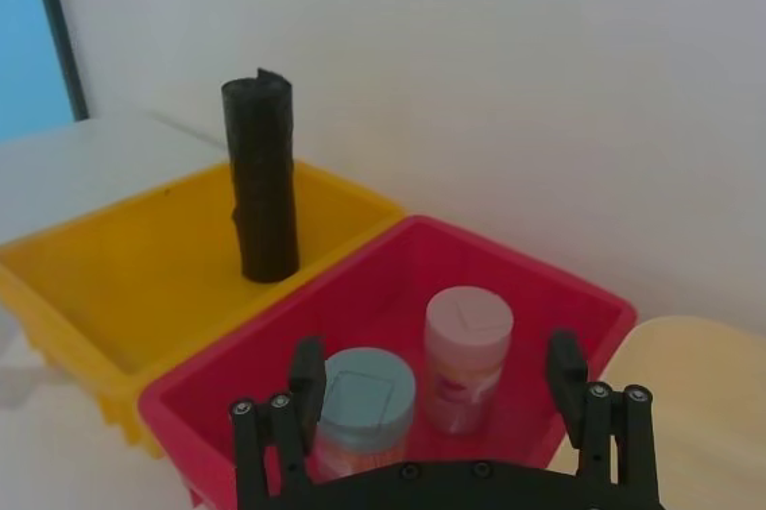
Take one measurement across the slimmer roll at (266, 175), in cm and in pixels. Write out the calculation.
Physical size: about 4.1 cm
Edge pixels: (232, 179), (291, 173)
Size in pixels = sqrt((291 - 232)^2 + (179 - 173)^2) = 59 px
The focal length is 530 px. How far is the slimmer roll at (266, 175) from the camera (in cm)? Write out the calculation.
Distance from the camera = focal length * physical size / size in pixels = 530 * 4.1 / 59 = 36.8 cm
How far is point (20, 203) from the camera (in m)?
0.506
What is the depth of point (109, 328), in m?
0.382
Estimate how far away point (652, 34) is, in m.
0.326
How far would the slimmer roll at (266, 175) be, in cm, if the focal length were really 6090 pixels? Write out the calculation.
Distance from the camera = focal length * physical size / size in pixels = 6090 * 4.1 / 59 = 423.2 cm
